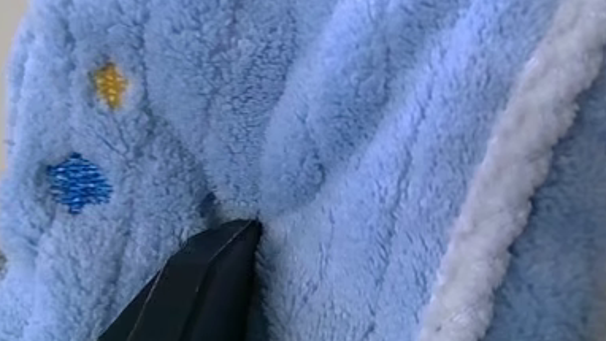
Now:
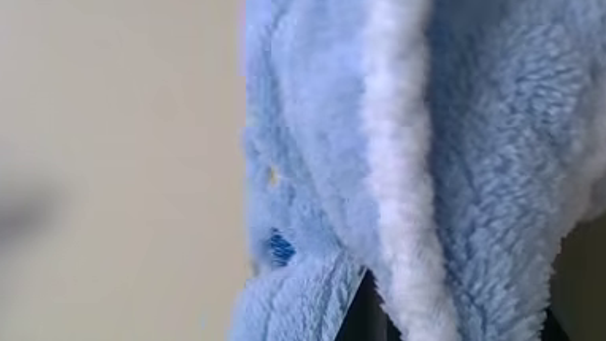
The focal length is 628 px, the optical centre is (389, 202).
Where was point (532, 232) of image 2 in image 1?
moved
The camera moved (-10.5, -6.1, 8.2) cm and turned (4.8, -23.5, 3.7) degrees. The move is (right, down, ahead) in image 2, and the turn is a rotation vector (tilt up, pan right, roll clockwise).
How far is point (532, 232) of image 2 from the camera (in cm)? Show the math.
In image 1: it moved, so can't triangulate
Estimated depth ~ 8.0 cm
